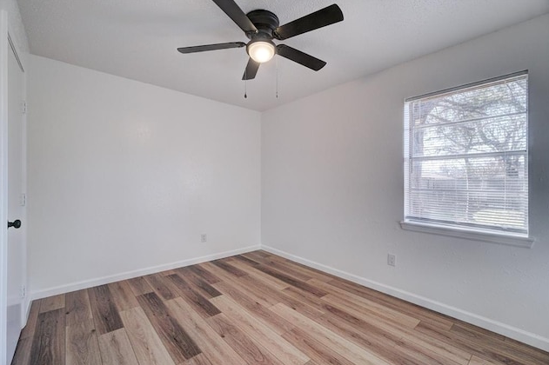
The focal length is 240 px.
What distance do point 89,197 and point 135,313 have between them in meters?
1.42

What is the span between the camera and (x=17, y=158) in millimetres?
2008

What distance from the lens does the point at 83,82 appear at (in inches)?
107

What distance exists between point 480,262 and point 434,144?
43.7 inches

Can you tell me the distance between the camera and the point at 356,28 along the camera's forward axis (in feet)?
6.43

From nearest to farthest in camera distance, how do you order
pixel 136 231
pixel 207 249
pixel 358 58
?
pixel 358 58 → pixel 136 231 → pixel 207 249

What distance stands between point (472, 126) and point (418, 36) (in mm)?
910

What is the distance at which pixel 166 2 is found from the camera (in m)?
1.71

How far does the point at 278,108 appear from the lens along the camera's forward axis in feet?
13.1

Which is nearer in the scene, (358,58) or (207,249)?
(358,58)

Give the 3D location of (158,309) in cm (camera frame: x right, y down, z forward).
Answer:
(-110, 122, 232)

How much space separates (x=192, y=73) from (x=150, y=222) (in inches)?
76.4

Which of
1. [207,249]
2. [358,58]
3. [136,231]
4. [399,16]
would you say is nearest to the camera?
[399,16]

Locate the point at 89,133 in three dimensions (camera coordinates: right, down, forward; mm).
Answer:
(-2100, -557, 2760)

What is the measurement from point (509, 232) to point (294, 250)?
2.48 meters

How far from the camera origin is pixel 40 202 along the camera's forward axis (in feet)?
8.19

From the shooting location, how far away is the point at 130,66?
267cm

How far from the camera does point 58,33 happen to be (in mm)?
2087

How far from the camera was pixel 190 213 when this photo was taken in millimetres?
3531

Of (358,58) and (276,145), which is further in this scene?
(276,145)

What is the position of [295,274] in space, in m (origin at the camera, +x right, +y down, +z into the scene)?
(0.28, 1.21, 3.20)

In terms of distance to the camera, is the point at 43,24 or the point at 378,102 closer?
the point at 43,24

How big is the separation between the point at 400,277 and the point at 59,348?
3028 mm
